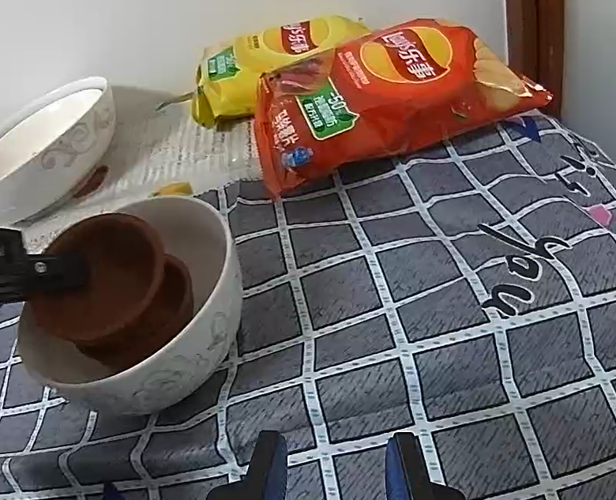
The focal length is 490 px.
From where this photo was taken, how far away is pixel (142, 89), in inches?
20.1 in
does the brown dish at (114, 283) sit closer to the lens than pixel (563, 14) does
Yes
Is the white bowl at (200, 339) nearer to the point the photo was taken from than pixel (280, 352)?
Yes
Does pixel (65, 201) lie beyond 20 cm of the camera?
Yes
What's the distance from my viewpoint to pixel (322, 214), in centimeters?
30.5 cm
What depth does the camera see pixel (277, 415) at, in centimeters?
19.6 cm
